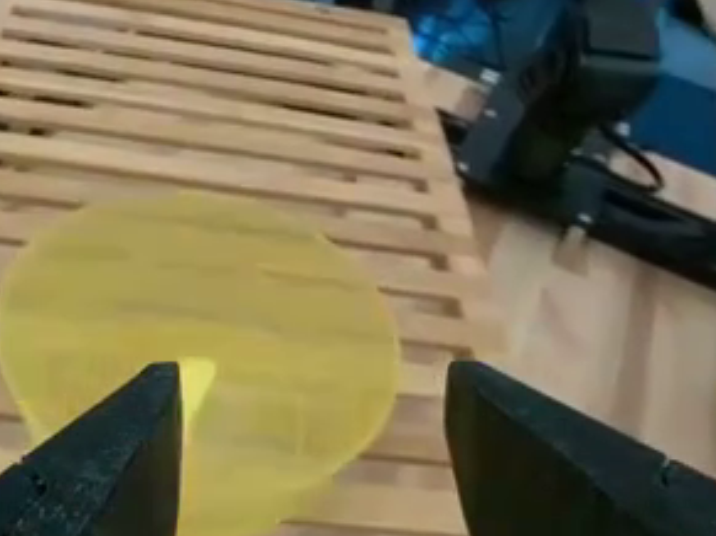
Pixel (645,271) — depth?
That's 697 millimeters.
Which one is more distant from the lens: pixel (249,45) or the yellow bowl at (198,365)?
Pixel (249,45) is further.
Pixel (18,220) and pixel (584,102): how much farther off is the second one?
It's 330 millimeters farther away.
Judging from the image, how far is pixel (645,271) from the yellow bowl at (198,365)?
Close to 545 millimeters.
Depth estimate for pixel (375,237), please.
It's 365 millimeters away.
